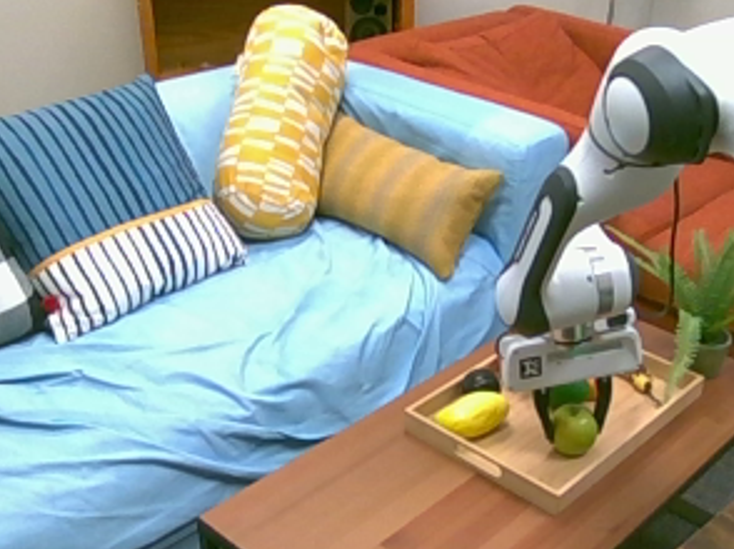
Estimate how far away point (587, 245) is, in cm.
124.0
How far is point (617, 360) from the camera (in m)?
1.394
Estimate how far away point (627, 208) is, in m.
1.076
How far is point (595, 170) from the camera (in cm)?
105.6
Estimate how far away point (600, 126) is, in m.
1.042
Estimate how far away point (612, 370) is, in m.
1.400
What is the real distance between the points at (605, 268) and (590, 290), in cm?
3.5
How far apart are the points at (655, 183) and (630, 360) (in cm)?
39.7
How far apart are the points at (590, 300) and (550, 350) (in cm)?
17.1
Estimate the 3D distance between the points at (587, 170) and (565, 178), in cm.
2.7
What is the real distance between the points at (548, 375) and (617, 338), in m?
0.109
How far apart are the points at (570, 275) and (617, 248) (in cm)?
7.9
